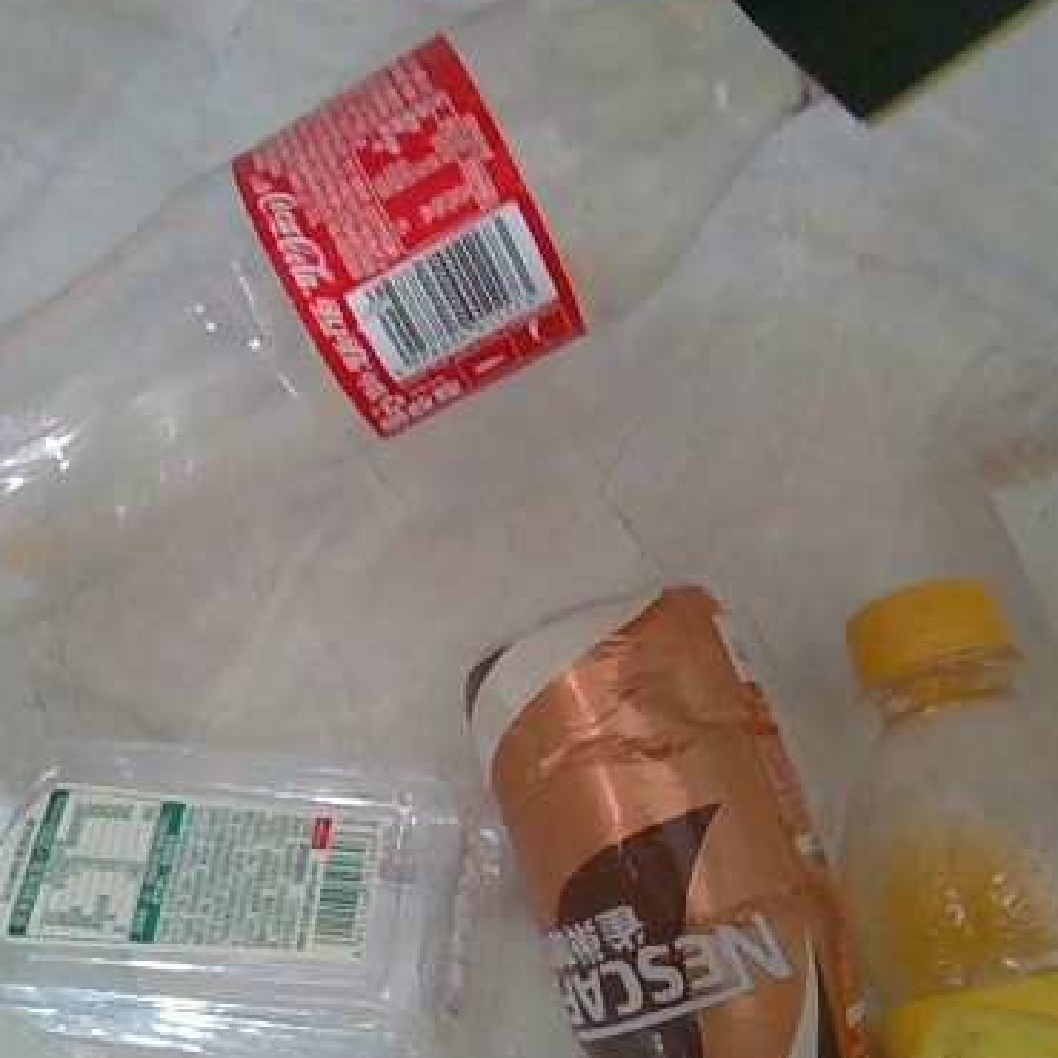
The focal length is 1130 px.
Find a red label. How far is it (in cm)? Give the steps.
Pixel: (393, 213)
Edge pixels: (334, 102), (484, 385)
Apparent span = √((484 − 334)² + (385 − 102)²) = 320 px
Actual span ≈ 5.7 cm
Distance = focal length × actual span / apparent span = 1130 × 5.7 / 320 = 20.1 cm
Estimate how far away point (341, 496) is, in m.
0.30
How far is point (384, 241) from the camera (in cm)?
19.6
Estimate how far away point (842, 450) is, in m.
0.29
